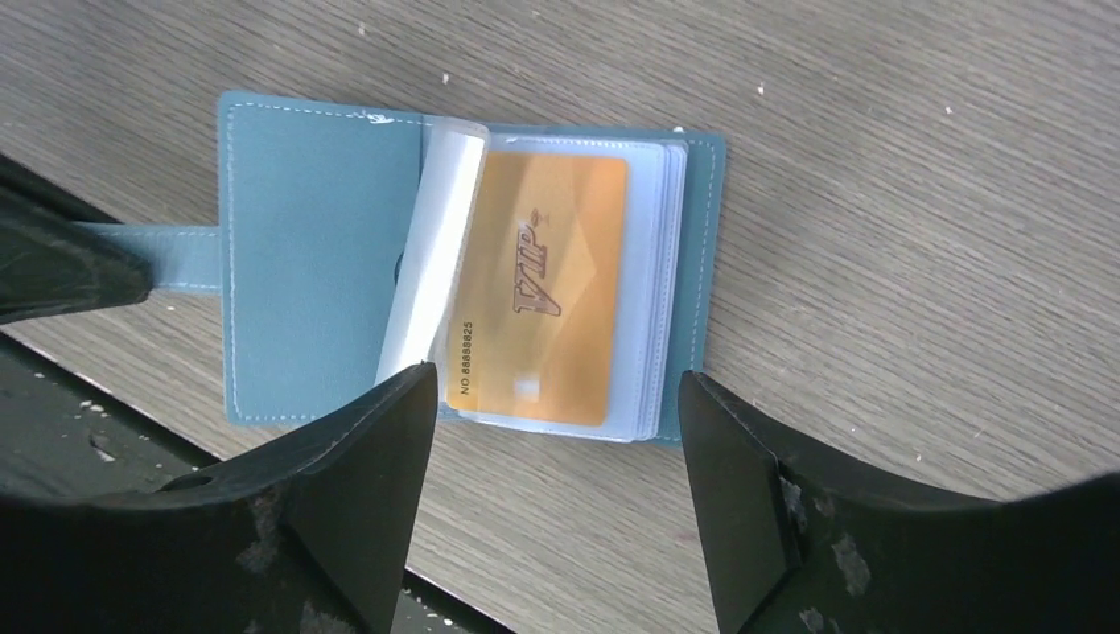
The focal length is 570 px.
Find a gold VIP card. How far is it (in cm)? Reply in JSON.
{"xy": [530, 330], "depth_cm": 18.3}
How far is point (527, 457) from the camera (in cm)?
21.0
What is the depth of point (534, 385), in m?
0.186
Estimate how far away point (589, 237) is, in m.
0.177
